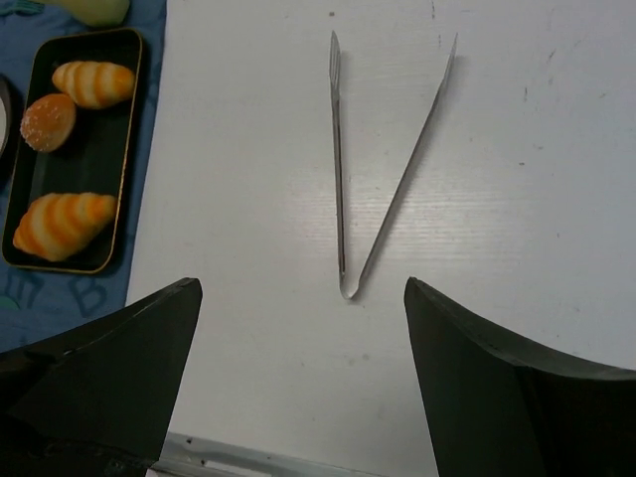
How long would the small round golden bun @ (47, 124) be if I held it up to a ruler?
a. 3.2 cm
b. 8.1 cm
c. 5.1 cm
b. 8.1 cm
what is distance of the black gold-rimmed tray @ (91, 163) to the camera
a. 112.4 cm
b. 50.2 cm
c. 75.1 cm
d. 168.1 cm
b. 50.2 cm
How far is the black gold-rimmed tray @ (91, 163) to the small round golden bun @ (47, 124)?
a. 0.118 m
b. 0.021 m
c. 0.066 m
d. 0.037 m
c. 0.066 m
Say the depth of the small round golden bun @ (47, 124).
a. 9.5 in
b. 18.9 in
b. 18.9 in
